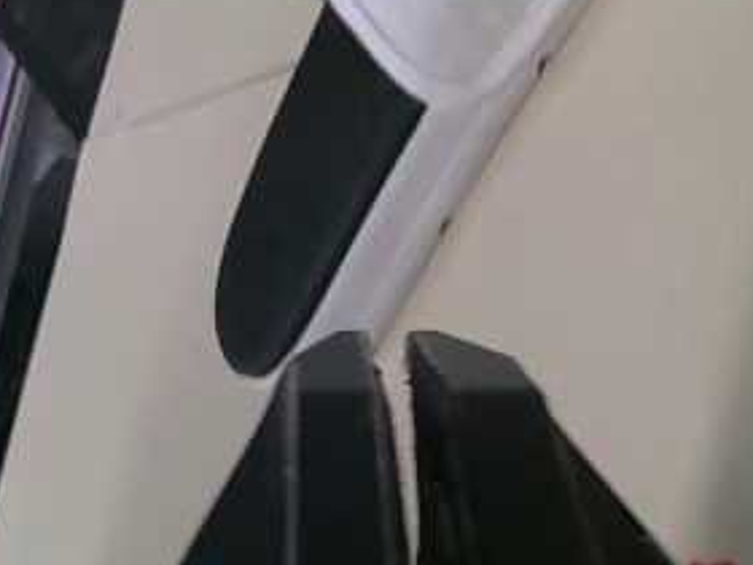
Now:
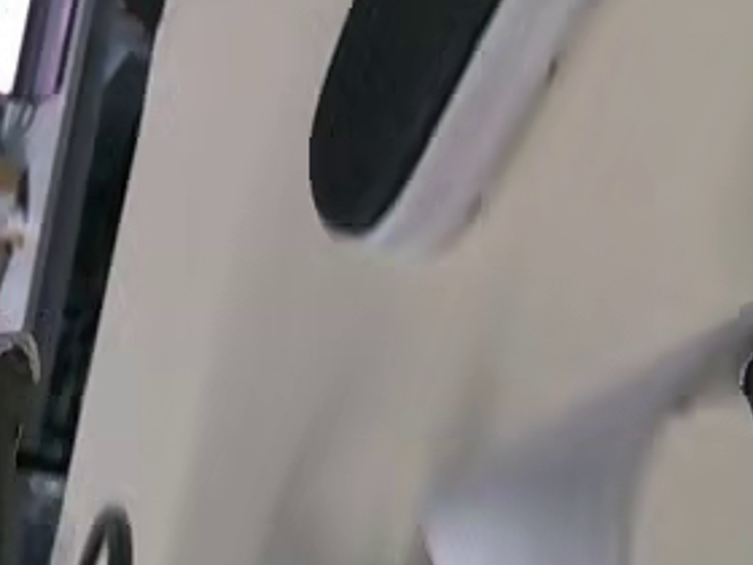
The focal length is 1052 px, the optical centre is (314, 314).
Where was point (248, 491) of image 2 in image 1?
out of view
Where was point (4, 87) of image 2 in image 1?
out of view
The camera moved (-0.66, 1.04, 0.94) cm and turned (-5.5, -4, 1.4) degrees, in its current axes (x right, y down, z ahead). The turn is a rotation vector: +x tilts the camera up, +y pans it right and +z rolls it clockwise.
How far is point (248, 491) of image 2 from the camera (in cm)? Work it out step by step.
Match in image 1: out of view, so can't triangulate
Estimated depth ≈ 39.5 cm
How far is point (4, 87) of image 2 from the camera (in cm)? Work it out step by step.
Match in image 1: out of view, so can't triangulate
Estimated depth ≈ 149.8 cm
